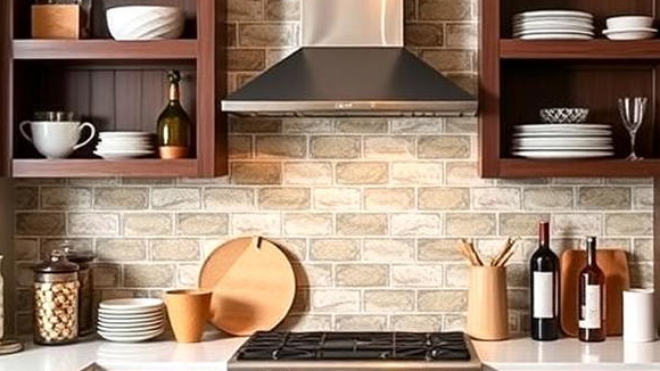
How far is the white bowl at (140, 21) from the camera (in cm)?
403.5
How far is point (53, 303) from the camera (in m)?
4.00
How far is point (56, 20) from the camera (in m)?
4.09
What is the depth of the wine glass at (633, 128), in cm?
406.6
